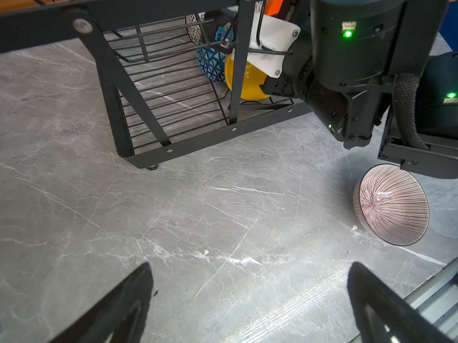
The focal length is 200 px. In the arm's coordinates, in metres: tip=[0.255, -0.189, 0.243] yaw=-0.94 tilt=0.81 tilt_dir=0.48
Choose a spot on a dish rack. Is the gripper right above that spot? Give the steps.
Dish rack: pixel (173, 112)
Where the gripper would land: (230, 245)
Error right in the image ~ -0.106 m
Error up in the image ~ 0.205 m
Image right, in the arm's axes = (cos(yaw), sin(yaw)) = (cos(-0.94), sin(-0.94)) = (0.590, -0.808)
Image up, in the arm's axes = (-sin(yaw), cos(yaw)) = (0.808, 0.590)
Move = error right * image right + error up * image up = -0.106 * (0.590, -0.808) + 0.205 * (0.808, 0.590) = (0.103, 0.207) m
Target = tip + move = (0.255, -0.189) + (0.103, 0.207) = (0.358, 0.018) m
Distance to move = sqrt(0.103**2 + 0.207**2) = 0.231 m
Lined up (within 0.02 m)? 0.231 >= 0.02, so no
